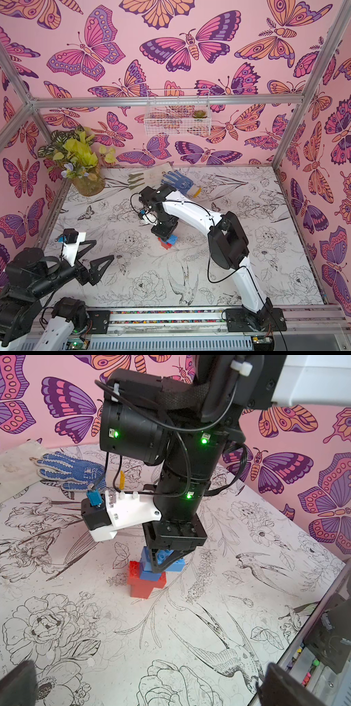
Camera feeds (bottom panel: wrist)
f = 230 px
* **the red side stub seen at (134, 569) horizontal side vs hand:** left
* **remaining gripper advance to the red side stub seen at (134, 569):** 26.0 centimetres
